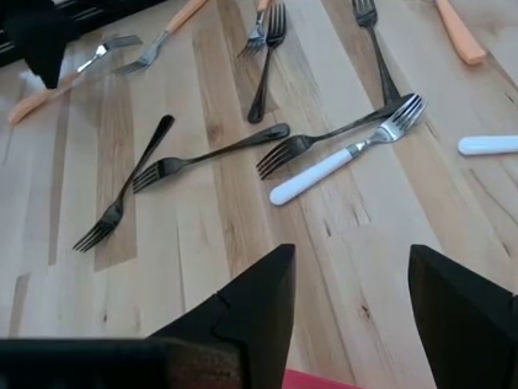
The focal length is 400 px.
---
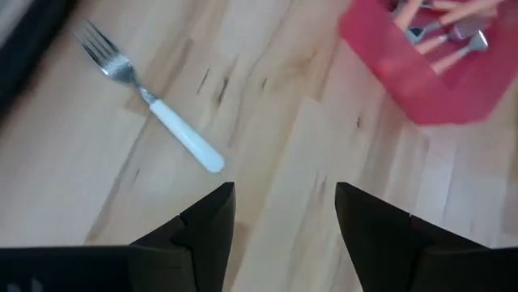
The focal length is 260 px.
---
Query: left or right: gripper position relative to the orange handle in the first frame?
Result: left
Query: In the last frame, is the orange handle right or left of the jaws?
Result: right
